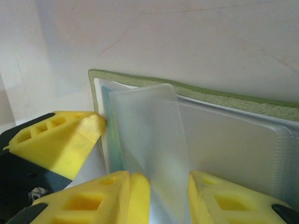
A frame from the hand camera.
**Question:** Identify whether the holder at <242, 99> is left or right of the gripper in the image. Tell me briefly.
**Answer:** From what I can see, right.

